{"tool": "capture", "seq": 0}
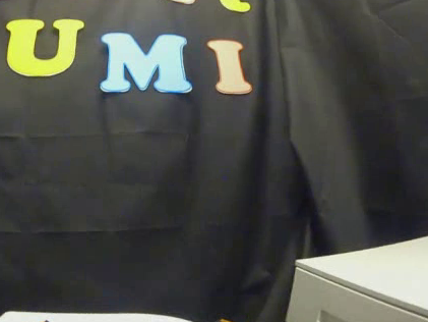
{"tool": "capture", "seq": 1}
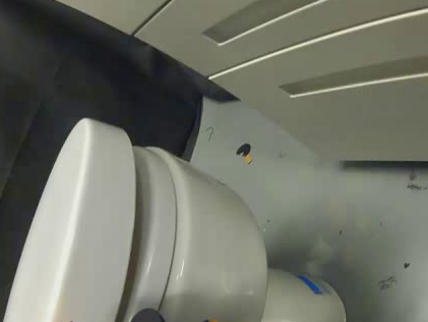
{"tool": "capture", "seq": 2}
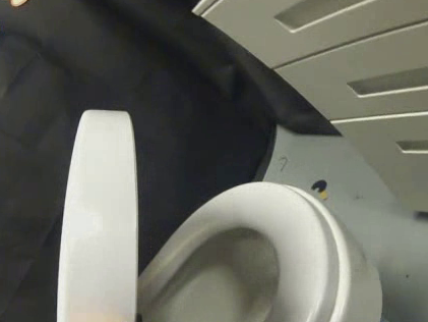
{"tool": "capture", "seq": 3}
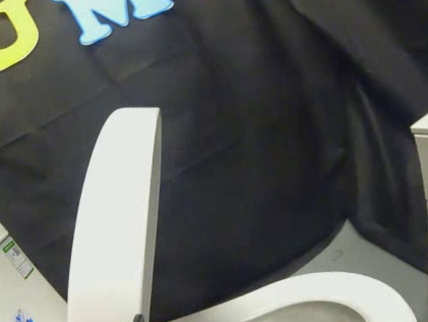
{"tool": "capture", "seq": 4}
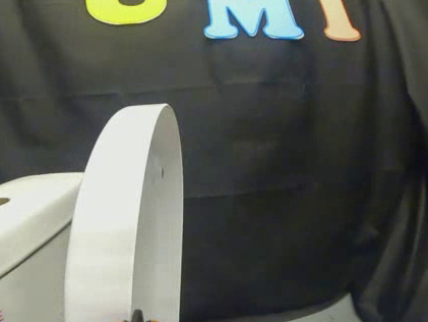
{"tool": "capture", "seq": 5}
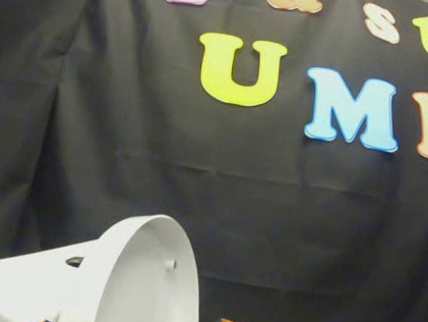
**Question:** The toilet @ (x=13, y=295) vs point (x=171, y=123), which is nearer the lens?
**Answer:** the toilet @ (x=13, y=295)

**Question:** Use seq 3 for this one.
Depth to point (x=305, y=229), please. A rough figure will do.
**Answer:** 1.17 m

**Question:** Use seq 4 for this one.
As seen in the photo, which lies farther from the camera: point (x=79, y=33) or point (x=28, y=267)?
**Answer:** point (x=79, y=33)

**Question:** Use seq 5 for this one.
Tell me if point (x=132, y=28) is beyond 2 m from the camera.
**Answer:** no

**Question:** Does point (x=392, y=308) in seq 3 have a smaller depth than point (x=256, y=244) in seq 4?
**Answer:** yes

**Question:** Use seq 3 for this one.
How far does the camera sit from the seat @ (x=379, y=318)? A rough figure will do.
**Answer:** 0.33 m

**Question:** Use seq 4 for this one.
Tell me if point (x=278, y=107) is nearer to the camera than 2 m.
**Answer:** yes

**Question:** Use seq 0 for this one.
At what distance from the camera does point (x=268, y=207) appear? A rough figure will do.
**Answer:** 1.25 m

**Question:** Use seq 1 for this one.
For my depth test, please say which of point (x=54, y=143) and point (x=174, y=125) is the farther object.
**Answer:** point (x=174, y=125)

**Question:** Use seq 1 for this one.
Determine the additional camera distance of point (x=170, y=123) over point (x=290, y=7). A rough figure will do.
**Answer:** 0.92 m

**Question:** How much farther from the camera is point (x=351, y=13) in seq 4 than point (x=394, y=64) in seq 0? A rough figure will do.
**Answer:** 0.16 m

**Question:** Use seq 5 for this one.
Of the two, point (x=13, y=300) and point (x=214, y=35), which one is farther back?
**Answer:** point (x=214, y=35)

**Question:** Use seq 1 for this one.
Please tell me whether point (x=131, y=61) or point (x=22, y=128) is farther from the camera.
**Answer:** point (x=131, y=61)

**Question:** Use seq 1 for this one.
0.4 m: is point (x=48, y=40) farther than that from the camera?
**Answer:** yes

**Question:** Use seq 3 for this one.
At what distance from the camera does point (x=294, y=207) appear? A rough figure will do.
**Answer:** 1.15 m

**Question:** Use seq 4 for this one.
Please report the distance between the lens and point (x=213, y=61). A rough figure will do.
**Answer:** 0.96 m

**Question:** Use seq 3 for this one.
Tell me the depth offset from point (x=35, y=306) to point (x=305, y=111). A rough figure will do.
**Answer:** 0.82 m

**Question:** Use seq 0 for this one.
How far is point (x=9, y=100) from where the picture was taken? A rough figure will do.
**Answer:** 0.94 m

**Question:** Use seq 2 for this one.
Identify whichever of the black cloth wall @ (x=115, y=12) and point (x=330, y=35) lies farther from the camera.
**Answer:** the black cloth wall @ (x=115, y=12)

